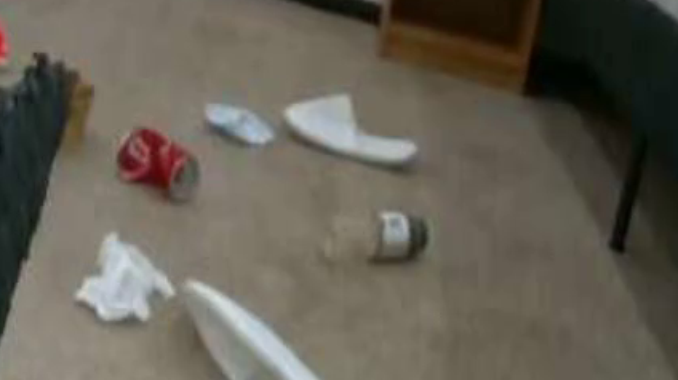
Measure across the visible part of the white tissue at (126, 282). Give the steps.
True size ~ 8.8 cm
Edges: (99, 317), (146, 258)
Apparent size = sqrt((146 - 99)**2 + (317 - 258)**2) = 75 px
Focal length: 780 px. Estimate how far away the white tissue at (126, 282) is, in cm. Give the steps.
Distance = focal length * true size / apparent size = 780 * 8.8 / 75 = 91.5 cm
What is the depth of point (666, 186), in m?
1.726
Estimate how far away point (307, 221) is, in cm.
125.2
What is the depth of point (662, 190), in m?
1.704
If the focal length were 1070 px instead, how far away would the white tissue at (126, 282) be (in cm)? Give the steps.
Distance = focal length * true size / apparent size = 1070 * 8.8 / 75 = 125.5 cm
